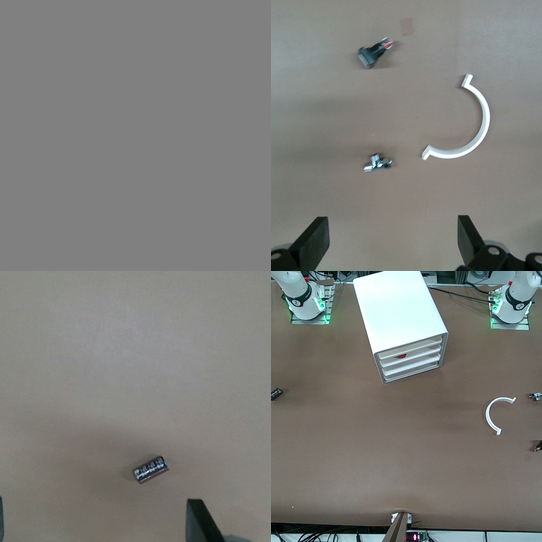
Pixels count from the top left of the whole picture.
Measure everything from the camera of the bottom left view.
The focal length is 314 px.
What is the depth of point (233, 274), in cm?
58.6
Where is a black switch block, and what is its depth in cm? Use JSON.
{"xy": [150, 469], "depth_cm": 58.6}
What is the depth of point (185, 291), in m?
0.588
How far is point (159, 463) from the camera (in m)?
0.588
